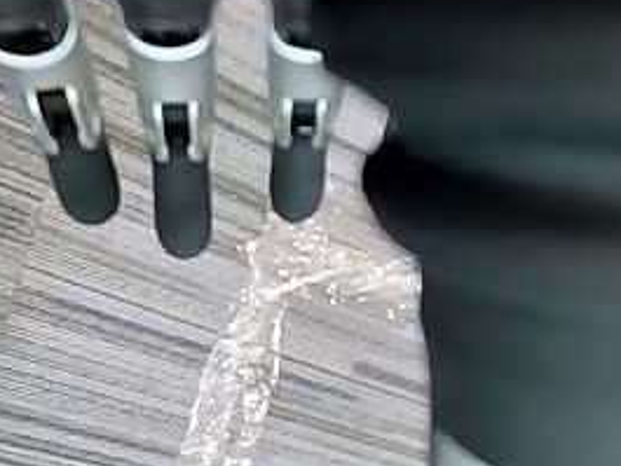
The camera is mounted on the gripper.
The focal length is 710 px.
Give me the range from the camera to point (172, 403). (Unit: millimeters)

Roughly 620 mm.

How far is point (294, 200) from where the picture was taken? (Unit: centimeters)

Roughly 18.5 cm.

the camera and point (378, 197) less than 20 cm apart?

Yes.

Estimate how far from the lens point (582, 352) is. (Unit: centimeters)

Roughly 6.8 cm.

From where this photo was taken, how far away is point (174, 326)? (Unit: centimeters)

Roughly 63.0 cm.

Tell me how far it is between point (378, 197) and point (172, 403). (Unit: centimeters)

Roughly 58.3 cm.

